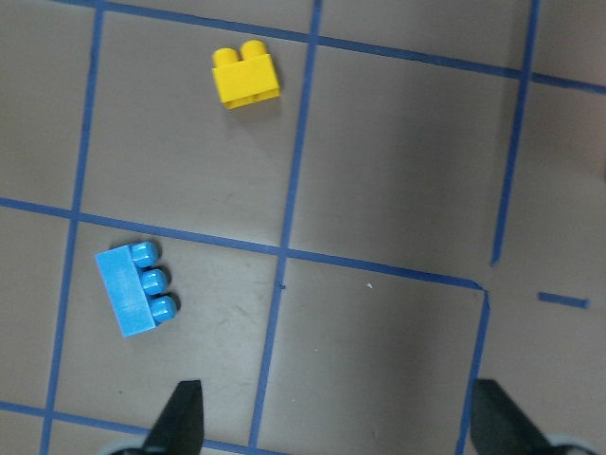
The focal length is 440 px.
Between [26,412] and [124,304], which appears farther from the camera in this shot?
[26,412]

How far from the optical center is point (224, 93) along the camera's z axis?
46.5 cm

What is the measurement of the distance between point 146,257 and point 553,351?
477 millimetres

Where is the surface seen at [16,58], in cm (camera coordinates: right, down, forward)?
(-32.6, -19.3, 49.3)

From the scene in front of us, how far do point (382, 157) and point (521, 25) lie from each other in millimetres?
215

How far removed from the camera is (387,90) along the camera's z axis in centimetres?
49.5

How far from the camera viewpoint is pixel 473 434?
14.3cm

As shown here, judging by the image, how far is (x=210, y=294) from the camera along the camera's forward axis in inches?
19.98

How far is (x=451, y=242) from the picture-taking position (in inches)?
19.86

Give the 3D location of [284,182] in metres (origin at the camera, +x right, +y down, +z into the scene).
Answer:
(-0.024, -0.054, 0.501)

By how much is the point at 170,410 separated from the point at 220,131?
1.353 feet

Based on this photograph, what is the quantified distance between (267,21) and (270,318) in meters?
0.336

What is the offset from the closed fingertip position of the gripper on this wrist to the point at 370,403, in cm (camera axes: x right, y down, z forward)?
(6.4, 14.6, 35.4)

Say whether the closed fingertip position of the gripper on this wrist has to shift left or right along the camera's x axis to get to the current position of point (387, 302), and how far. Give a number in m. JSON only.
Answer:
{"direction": "right", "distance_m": 0.083}

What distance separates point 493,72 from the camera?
495 mm

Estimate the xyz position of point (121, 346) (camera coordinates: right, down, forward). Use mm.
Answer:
(-214, 136, 510)

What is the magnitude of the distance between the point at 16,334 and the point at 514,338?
579 millimetres

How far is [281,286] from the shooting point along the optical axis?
50.7cm

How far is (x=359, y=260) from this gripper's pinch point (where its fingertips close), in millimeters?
350

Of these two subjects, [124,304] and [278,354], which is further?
[278,354]

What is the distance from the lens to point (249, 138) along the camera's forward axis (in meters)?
0.498

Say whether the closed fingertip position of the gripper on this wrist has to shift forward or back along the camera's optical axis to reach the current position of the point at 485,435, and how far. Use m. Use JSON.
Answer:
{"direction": "back", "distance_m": 0.026}

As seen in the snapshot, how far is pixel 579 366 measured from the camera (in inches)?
20.14

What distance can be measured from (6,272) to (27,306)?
46 millimetres
